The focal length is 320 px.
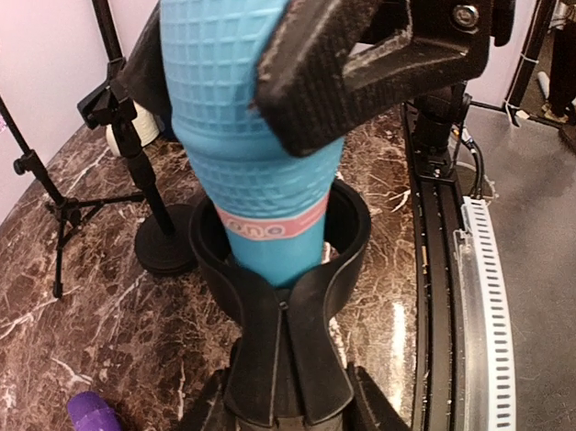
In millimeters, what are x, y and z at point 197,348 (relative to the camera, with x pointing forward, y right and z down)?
(307, -96, 142)

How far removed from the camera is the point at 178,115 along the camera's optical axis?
0.06m

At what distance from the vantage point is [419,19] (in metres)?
0.07

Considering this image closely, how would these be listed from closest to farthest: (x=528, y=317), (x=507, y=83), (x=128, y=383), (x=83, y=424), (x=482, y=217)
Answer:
(x=83, y=424) < (x=128, y=383) < (x=528, y=317) < (x=482, y=217) < (x=507, y=83)

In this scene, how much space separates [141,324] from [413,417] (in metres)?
0.31

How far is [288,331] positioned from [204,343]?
0.860ft

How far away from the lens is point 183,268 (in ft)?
1.19

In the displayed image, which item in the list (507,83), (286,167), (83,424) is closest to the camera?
(286,167)

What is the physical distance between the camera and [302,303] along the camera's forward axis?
9.2 centimetres

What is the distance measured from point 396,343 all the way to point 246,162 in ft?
1.01

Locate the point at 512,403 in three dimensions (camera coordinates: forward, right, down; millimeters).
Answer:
(241, 246, 205)

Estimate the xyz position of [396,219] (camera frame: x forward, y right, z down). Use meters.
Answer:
(0.413, 0.148, 0.006)

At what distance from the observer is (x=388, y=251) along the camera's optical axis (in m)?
0.38

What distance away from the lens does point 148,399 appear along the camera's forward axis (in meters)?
0.27

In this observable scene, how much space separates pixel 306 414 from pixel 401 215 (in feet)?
1.27

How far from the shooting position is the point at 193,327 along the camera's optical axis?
12.70 inches

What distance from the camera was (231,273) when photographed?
3.93 inches

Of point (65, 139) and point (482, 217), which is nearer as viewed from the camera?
point (482, 217)

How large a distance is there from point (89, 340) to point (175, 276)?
138mm

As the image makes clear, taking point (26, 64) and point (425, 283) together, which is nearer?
point (425, 283)

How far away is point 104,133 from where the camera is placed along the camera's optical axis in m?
0.58

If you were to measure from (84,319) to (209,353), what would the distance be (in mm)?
174

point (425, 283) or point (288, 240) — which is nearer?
point (288, 240)
